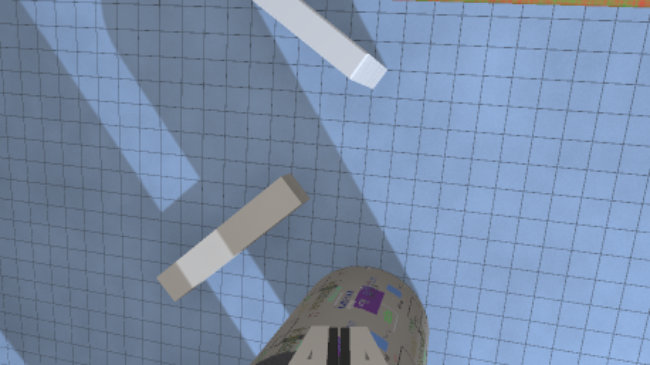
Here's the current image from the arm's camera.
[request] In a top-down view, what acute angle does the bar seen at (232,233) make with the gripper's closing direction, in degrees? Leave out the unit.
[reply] 39
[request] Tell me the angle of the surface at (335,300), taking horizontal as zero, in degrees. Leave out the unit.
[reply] 90
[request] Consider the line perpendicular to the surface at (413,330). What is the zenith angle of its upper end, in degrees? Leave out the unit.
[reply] 90
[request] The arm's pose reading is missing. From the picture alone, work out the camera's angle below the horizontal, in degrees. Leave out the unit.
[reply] 74
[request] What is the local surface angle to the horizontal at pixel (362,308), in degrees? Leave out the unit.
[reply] 90
